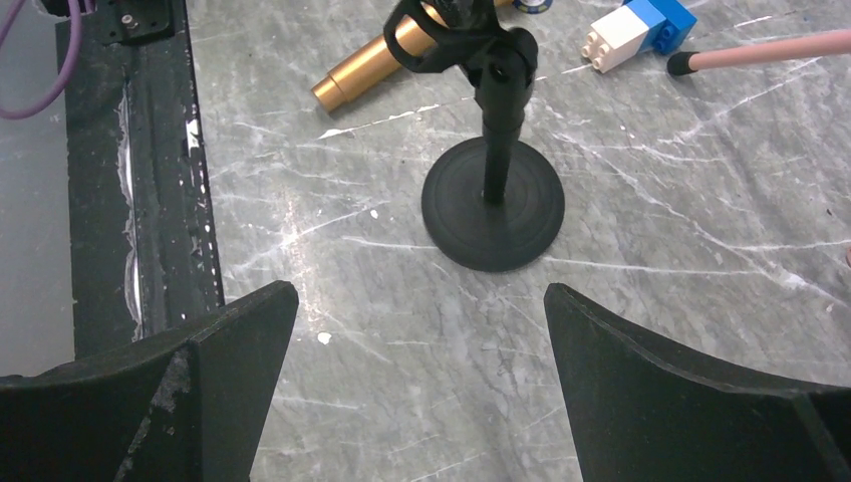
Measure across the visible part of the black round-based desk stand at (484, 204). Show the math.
Real span ≈ 11.4 cm
Edges: (421, 204), (564, 204)
Span in the image = 564 - 421 = 143 px
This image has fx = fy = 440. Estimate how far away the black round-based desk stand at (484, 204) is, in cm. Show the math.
Depth = focal length * real span / span in the image = 440 * 11.4 / 143 = 35.1 cm
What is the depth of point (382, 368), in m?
0.33
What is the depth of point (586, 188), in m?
0.36
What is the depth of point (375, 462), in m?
0.31
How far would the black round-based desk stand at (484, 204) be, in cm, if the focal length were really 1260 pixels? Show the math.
Depth = focal length * real span / span in the image = 1260 * 11.4 / 143 = 100.4 cm
